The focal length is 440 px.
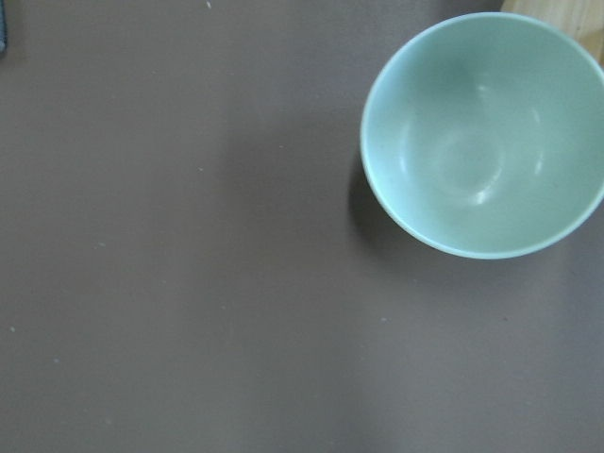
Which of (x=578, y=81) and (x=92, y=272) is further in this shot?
(x=92, y=272)

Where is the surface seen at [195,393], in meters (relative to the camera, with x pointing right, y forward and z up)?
(-0.075, 0.305, -0.118)

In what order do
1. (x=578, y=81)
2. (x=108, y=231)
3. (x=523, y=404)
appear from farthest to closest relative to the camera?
(x=108, y=231) > (x=523, y=404) > (x=578, y=81)

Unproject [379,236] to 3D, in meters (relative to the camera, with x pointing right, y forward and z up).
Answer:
(0.052, 0.293, -0.008)

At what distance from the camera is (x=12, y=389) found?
12.69 inches

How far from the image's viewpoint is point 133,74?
0.318 m

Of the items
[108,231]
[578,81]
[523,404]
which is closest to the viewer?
[578,81]

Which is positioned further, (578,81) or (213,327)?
(213,327)

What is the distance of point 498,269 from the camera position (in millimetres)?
284

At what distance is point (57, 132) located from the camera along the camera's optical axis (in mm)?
324

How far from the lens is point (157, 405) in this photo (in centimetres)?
30.8

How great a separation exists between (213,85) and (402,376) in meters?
0.239

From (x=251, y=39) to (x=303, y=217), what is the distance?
0.132 metres

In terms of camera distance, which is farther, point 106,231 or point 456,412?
point 106,231

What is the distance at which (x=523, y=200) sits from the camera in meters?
0.267

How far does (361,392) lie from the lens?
0.292 m

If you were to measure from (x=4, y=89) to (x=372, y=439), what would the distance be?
37.0cm

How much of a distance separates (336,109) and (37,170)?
0.226 metres

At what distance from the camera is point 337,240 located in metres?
0.297

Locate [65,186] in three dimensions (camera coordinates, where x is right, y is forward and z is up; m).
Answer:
(-0.175, 0.322, 0.029)

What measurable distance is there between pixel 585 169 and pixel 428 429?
186 mm

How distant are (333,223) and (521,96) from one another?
14.1 cm

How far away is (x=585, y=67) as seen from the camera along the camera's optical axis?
0.765ft
